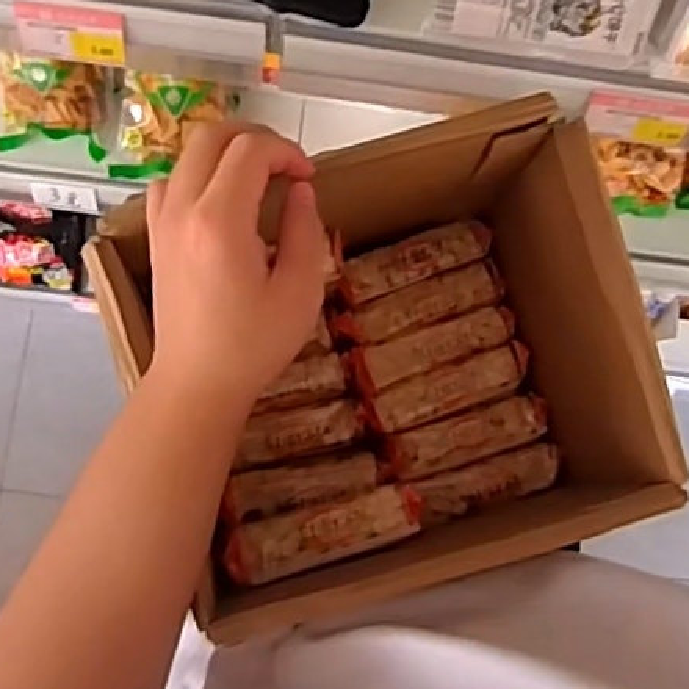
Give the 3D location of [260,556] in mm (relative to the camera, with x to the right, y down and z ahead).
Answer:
(-50, 128, 525)

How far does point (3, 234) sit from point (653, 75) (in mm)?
1069

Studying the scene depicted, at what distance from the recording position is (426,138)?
52.4 cm

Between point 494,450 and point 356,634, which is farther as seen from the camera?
point 494,450

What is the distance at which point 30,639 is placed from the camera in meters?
0.403

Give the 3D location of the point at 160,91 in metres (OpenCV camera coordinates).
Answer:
(-0.187, -0.257, 0.896)

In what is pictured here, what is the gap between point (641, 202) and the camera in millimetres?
927

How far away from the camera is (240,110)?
3.110 ft

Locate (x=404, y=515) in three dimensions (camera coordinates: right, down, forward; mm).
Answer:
(37, 106, 542)

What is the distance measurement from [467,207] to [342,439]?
0.620 feet

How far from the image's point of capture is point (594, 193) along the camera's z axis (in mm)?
501

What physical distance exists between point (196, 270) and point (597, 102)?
12.45 inches

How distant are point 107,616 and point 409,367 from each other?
0.959 ft

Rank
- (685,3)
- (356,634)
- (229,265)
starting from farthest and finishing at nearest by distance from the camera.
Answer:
(685,3) → (356,634) → (229,265)

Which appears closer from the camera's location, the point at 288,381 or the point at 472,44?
the point at 472,44

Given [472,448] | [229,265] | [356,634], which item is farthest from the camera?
[472,448]

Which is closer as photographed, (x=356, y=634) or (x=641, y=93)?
(x=356, y=634)

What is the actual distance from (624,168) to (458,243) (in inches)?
14.21

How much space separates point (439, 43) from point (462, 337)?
202mm

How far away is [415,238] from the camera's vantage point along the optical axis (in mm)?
649

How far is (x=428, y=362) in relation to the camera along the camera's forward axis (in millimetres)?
625

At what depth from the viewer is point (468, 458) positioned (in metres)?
0.620

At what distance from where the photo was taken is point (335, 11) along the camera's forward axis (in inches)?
21.27
